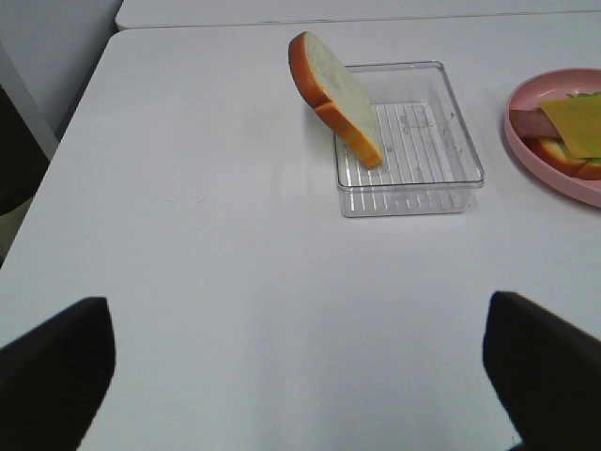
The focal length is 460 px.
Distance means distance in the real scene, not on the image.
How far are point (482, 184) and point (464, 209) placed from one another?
43 mm

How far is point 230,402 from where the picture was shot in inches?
13.57

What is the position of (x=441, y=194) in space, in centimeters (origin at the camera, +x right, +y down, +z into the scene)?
(13.3, -1.0, 43.1)

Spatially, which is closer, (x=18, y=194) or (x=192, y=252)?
(x=192, y=252)

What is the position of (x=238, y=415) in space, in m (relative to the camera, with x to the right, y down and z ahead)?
(-0.044, 0.153, 0.338)

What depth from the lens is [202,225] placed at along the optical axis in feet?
1.495

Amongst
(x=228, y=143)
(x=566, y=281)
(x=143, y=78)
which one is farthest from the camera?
(x=143, y=78)

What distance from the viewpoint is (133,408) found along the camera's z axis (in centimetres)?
34.5

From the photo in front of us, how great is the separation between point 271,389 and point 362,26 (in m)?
0.537

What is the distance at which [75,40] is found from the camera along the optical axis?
633 millimetres

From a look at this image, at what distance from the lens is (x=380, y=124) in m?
0.543

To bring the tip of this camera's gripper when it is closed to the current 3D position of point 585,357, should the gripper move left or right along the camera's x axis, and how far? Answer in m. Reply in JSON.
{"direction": "right", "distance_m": 0.053}

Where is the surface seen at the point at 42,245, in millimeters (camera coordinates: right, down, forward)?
(-244, 39, 446)

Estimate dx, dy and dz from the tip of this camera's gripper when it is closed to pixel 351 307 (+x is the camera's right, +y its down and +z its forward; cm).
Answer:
(4.5, 5.5, 27.0)

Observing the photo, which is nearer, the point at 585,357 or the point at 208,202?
the point at 585,357

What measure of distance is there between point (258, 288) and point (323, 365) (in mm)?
87

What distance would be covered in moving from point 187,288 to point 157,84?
319mm

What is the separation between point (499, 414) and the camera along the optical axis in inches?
13.09

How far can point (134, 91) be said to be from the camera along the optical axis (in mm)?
601

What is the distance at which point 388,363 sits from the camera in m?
0.359

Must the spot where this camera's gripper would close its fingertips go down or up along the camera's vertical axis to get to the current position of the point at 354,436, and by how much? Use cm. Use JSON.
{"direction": "down", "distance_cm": 13.0}

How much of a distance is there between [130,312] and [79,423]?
31.1 cm

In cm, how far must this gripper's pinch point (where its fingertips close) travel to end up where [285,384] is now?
25.3

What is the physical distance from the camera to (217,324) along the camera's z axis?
0.386 metres

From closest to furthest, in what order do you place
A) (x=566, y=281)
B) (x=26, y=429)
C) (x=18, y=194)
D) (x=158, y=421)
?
(x=26, y=429)
(x=158, y=421)
(x=566, y=281)
(x=18, y=194)

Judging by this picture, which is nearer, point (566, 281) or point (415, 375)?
point (415, 375)

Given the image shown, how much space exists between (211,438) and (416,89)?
16.91 inches
